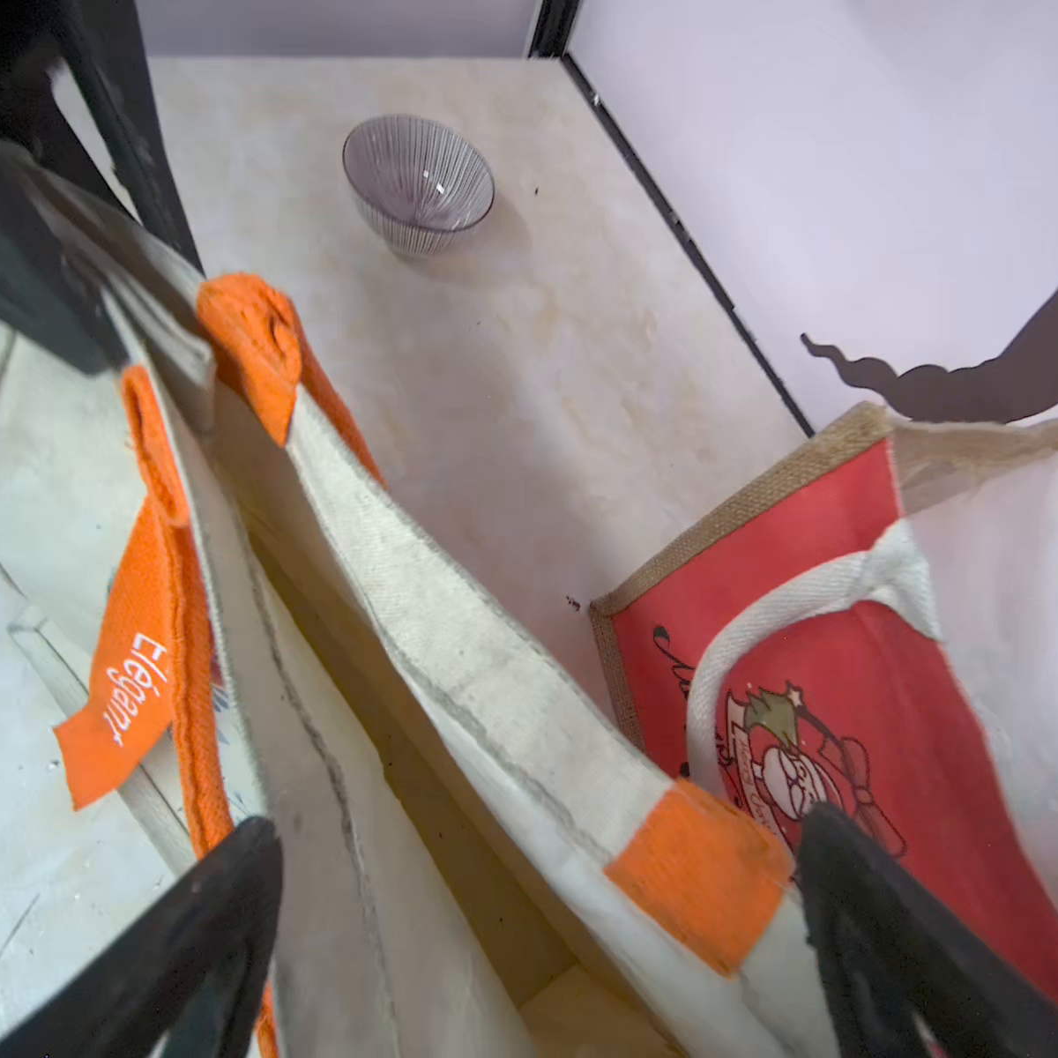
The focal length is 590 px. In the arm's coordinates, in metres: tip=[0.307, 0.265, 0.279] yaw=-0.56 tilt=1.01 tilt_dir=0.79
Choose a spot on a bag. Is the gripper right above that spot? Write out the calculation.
Bag: at (899, 677)
Where the gripper would land: (379, 857)
Error right in the image ≈ 0.154 m
Error up in the image ≈ 0.054 m
Image right, in the arm's axes = (cos(yaw), sin(yaw)) = (cos(-0.56), sin(-0.56)) = (0.847, -0.531)
Image up, in the arm's axes = (-sin(yaw), cos(yaw)) = (0.531, 0.847)
Move = error right × image right + error up × image up = 0.154 × (0.847, -0.531) + 0.054 × (0.531, 0.847) = (0.159, -0.036) m
Target = tip + move = (0.307, 0.265) + (0.159, -0.036) = (0.466, 0.229) m
Distance to move = √(0.159² + (-0.036)²) = 0.163 m
Lined up (within 0.02 m)? 0.163 ≥ 0.02, so no
